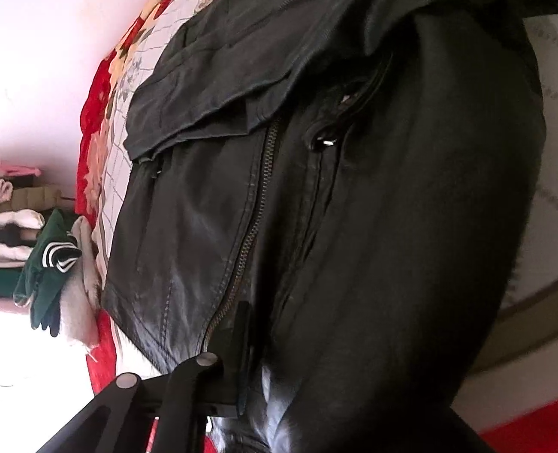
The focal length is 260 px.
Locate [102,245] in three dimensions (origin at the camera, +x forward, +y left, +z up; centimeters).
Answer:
(41.6, 33.2, -3.4)

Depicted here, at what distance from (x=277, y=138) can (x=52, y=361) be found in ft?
4.11

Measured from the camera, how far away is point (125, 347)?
32.1 centimetres

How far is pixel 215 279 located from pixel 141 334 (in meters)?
0.15

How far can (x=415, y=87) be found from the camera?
0.294 ft

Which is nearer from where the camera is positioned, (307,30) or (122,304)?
(307,30)

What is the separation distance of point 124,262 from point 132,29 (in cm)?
86.8

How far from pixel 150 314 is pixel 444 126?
275 mm

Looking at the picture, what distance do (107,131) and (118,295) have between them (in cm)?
47.6

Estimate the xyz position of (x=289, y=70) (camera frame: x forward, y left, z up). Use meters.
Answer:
(0.128, -0.007, 0.086)

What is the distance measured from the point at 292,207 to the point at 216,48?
0.598 ft

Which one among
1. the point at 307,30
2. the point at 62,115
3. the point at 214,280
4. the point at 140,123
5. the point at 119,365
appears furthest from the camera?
the point at 62,115

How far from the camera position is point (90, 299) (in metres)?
0.43

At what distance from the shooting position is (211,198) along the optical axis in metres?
0.19

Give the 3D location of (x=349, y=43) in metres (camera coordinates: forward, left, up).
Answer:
(0.097, -0.034, 0.085)

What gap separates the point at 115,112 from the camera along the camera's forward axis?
514 mm

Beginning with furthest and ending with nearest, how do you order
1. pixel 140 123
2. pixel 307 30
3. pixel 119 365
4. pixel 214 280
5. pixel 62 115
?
pixel 62 115, pixel 119 365, pixel 140 123, pixel 214 280, pixel 307 30

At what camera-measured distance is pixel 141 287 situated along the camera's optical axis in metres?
0.25

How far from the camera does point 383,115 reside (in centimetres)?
10.5

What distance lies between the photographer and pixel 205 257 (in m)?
0.18

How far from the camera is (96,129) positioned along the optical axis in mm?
662

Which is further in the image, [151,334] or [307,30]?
[151,334]
